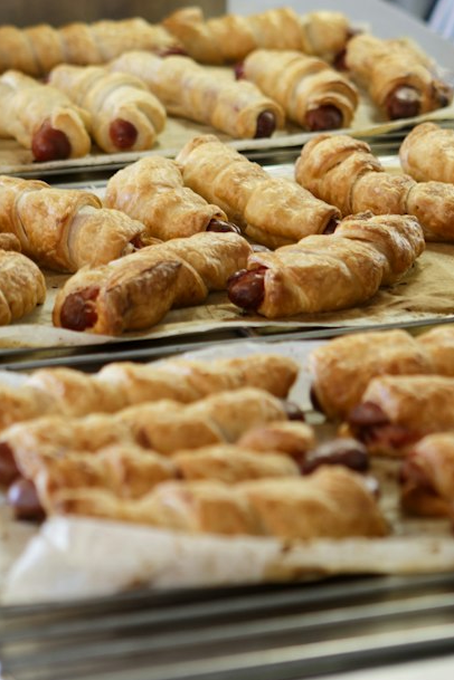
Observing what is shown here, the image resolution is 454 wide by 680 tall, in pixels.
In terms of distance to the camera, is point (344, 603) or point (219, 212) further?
point (219, 212)

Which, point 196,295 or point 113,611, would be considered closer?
point 113,611

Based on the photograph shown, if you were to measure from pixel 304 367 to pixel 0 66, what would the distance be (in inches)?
28.4

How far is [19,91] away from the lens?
1.74 meters

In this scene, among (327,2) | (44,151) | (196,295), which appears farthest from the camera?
(327,2)

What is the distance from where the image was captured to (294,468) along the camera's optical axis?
42.6 inches

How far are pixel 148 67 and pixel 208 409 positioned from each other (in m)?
0.76

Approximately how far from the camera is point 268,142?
1725mm

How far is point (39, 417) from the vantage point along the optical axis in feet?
3.73

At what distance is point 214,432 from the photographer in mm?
1110

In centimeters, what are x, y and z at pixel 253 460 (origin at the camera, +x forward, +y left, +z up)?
(107, -1, -7)

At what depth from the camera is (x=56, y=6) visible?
6.62 feet

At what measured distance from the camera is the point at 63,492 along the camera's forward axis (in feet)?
3.32

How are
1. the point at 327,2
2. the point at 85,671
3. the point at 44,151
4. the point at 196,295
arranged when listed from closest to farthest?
1. the point at 85,671
2. the point at 196,295
3. the point at 44,151
4. the point at 327,2

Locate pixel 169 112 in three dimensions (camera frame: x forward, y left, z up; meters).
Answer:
(1.83, 0.06, 0.22)

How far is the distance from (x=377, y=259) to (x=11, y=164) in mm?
438

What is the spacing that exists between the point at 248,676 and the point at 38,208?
0.61 meters

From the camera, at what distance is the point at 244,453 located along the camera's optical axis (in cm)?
108

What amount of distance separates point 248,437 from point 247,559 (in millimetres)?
116

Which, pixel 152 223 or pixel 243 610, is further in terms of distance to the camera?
pixel 152 223

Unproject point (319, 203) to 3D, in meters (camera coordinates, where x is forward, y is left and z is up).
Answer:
(1.51, -0.07, 0.11)

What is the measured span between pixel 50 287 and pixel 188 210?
0.40 ft

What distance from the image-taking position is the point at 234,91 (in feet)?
5.78
